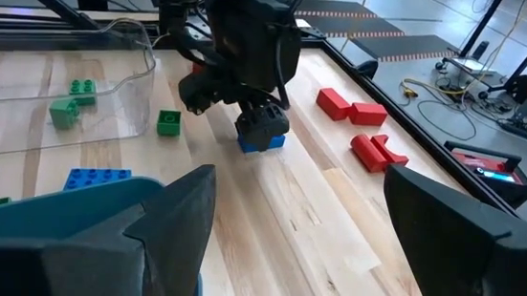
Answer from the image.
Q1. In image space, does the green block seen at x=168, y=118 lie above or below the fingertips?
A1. In the picture, the green block seen at x=168, y=118 is above the fingertips.

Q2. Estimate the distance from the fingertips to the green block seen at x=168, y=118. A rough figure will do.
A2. About 0.38 meters straight-line.

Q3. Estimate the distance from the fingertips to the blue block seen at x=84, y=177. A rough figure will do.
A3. About 0.33 meters straight-line.

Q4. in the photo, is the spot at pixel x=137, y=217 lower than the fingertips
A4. Yes.

